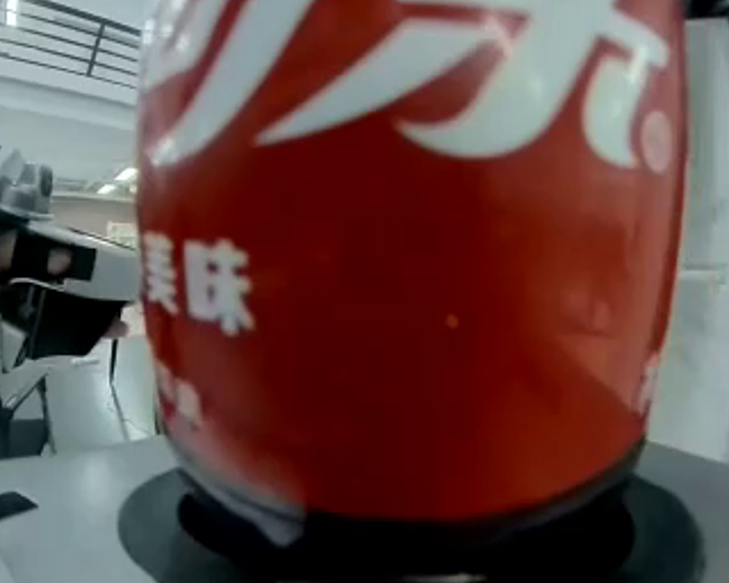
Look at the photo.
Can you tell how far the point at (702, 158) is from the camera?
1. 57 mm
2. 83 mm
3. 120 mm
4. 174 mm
4

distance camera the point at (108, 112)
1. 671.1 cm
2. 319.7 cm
2

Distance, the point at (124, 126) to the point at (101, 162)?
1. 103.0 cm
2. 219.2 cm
1

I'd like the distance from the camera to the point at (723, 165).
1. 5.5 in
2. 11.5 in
1

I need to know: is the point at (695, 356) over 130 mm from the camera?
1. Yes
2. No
1

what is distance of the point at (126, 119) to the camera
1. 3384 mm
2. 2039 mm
1

